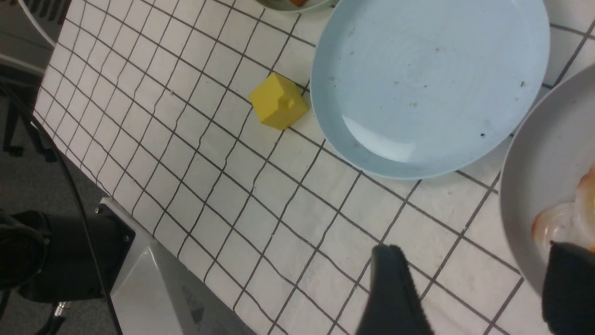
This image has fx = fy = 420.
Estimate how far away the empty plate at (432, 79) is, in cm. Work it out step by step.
True span ≈ 17.9 cm
Edge pixels: (310, 90), (538, 90)
Apparent span = 538 − 310 = 228 px
Distance from the camera = focal length × true span / apparent span = 420 × 17.9 / 228 = 33.0 cm
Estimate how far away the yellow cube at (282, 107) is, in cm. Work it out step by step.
True span ≈ 4.7 cm
Edge pixels: (261, 83), (294, 122)
Apparent span = √((294 − 261)² + (122 − 83)²) = 51 px
Distance from the camera = focal length × true span / apparent span = 420 × 4.7 / 51 = 38.7 cm
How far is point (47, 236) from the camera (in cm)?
43.6
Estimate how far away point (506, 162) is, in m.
0.282
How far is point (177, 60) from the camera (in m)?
0.516
